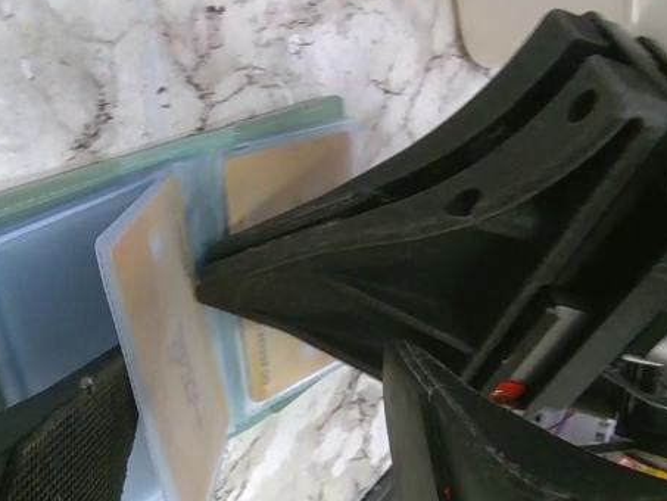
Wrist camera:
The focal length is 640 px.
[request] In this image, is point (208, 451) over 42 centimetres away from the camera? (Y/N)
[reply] N.
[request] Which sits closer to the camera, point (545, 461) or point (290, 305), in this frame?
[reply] Point (545, 461).
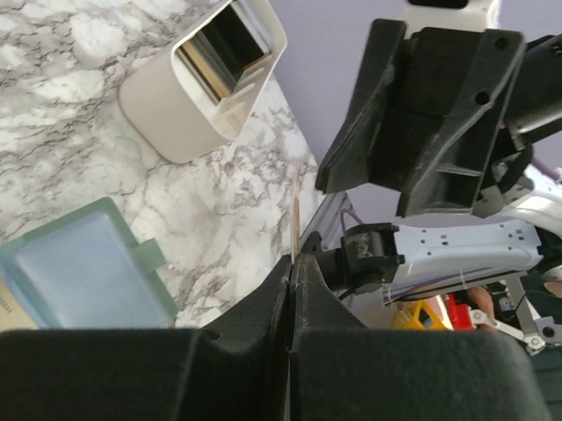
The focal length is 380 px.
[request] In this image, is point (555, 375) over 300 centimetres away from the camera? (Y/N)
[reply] N.
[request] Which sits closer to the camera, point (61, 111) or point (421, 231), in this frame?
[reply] Point (61, 111).
